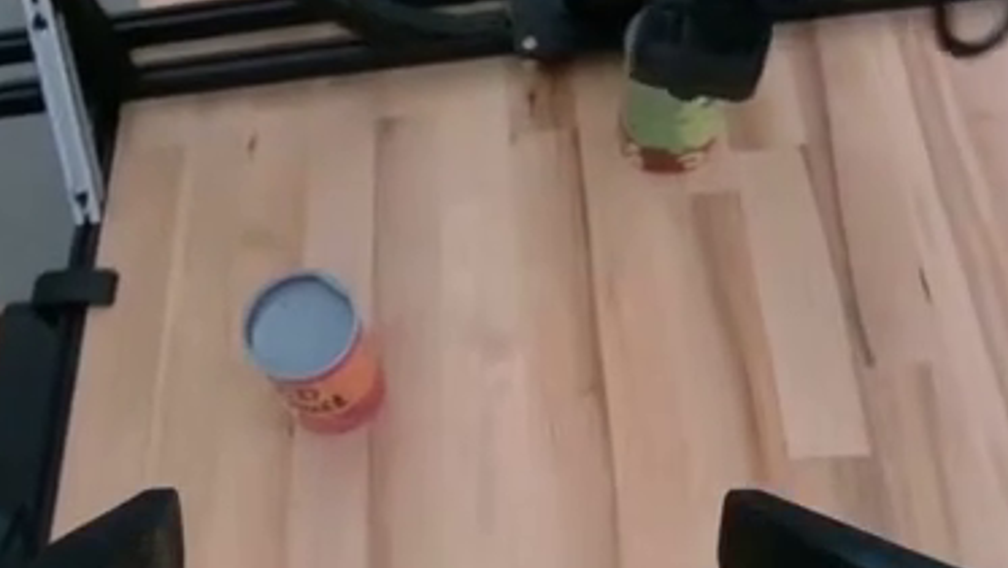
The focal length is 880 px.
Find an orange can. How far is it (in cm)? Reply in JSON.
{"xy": [309, 342], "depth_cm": 46.1}
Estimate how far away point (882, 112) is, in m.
0.554
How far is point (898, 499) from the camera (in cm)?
45.7
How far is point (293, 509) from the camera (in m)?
0.511
